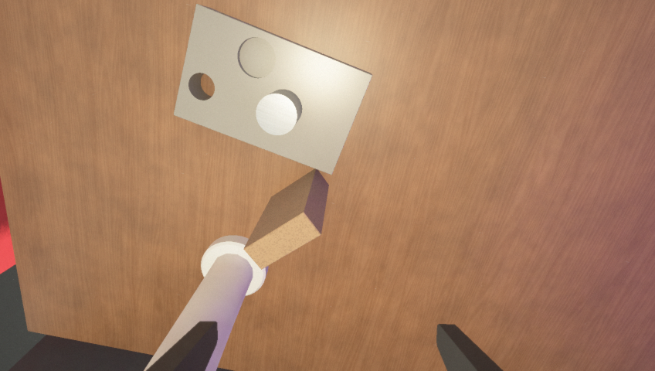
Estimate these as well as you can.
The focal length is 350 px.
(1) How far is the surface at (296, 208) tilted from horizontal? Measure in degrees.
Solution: 90 deg.
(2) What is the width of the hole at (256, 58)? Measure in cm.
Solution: 4 cm.
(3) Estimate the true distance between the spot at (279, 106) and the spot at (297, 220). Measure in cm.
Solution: 11 cm.
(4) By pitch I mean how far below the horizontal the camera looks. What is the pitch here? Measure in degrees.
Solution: 68 deg.
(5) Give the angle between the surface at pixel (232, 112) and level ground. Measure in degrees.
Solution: 0 deg.
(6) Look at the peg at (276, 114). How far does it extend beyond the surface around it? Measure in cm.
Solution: 4 cm.
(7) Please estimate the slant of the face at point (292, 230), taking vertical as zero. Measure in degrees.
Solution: 90 deg.
